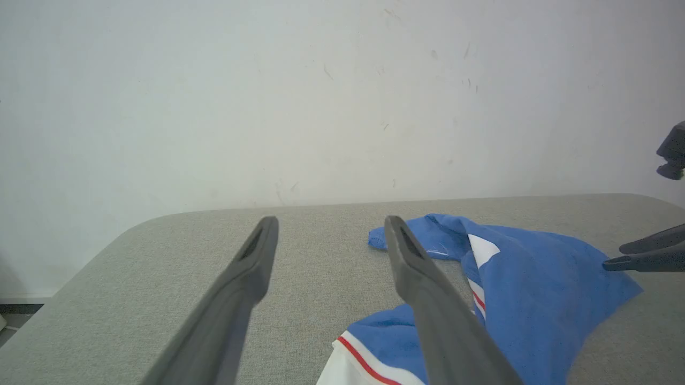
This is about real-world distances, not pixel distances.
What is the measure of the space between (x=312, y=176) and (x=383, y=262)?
31.9 cm

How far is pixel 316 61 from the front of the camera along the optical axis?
489 millimetres

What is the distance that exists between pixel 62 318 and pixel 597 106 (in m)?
0.984

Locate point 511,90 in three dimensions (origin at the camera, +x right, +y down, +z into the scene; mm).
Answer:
(356, -204, 533)

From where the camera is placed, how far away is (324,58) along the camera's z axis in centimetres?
48.7

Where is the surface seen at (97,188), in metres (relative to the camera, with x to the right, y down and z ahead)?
(-0.546, -0.001, 0.580)

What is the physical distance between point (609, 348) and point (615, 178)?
66.1 centimetres

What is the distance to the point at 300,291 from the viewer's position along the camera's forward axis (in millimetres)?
288

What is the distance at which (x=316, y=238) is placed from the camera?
0.383 metres

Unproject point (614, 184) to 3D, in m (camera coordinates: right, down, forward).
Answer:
(0.720, -0.012, 0.653)

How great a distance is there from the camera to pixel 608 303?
24.7 centimetres

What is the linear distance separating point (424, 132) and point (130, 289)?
556 mm

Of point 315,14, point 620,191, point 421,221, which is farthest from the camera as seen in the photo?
point 620,191

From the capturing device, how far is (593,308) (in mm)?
239

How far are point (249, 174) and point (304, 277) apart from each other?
0.351m

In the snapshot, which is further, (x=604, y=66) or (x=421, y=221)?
(x=604, y=66)

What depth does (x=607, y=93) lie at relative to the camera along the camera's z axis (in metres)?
0.546

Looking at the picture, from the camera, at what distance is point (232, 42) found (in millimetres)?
466

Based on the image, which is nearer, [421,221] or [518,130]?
[421,221]

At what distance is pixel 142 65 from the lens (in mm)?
472

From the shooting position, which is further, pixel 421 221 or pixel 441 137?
pixel 441 137

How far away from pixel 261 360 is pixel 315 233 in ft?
0.630

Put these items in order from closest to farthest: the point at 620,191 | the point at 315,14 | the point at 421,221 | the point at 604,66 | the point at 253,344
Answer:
the point at 253,344
the point at 421,221
the point at 315,14
the point at 604,66
the point at 620,191
